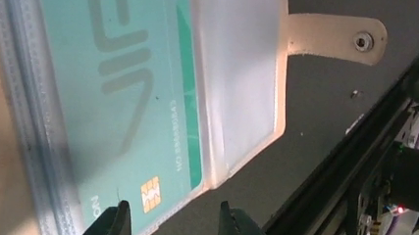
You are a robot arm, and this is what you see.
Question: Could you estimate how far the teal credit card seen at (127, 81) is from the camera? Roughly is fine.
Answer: 12cm.

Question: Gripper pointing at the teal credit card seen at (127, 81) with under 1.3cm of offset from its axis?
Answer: Nope.

